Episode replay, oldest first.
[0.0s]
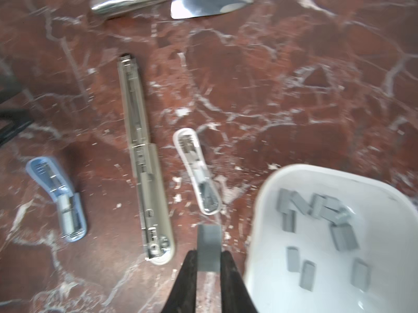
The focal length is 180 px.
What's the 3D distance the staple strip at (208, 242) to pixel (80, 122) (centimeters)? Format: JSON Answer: {"estimate_cm": 28.8}
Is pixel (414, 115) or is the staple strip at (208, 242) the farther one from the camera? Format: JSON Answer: {"estimate": "pixel (414, 115)"}
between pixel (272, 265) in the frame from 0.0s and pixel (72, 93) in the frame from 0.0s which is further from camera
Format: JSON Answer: {"estimate": "pixel (72, 93) in the frame from 0.0s"}
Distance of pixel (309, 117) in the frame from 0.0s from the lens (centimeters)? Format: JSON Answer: {"estimate_cm": 27.2}
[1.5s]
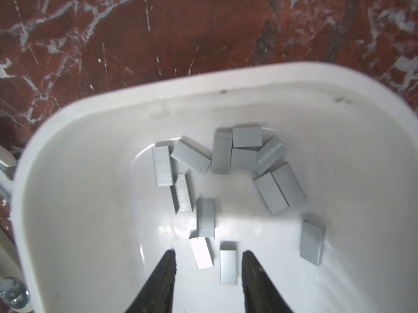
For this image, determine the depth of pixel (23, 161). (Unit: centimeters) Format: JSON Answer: {"estimate_cm": 6.9}
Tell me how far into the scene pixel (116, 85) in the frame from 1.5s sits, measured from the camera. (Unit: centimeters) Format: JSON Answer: {"estimate_cm": 12.8}
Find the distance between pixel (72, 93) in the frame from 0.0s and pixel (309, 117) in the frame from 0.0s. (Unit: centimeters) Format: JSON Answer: {"estimate_cm": 38.0}
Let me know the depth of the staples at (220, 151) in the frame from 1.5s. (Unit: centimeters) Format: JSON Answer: {"estimate_cm": 12.1}
